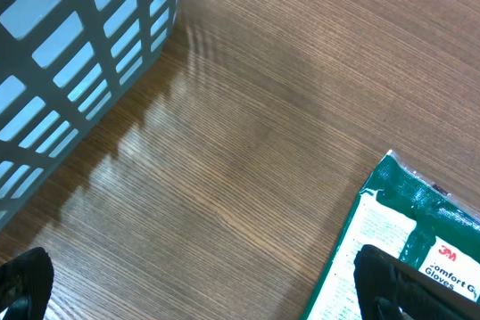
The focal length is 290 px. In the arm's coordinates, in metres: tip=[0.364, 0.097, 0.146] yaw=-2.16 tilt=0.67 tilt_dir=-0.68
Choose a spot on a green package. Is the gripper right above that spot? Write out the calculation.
Green package: at (409, 218)
Spot straight below the gripper: (190, 238)
Offset right in the image ≈ 0.194 m
Offset up in the image ≈ 0.018 m
Image right, in the arm's axes = (cos(yaw), sin(yaw)) = (cos(-2.16), sin(-2.16)) = (-0.556, -0.831)
Image up, in the arm's axes = (-sin(yaw), cos(yaw)) = (0.831, -0.556)
Move = offset right * image right + offset up * image up = 0.194 * (-0.556, -0.831) + 0.018 * (0.831, -0.556) = (-0.093, -0.171) m
Goal = tip + move = (0.364, 0.097) + (-0.093, -0.171) = (0.271, -0.074) m
Distance to move = sqrt((-0.093)^2 + (-0.171)^2) = 0.195 m
Lined up (within 0.02 m)? 0.195 >= 0.02, so no
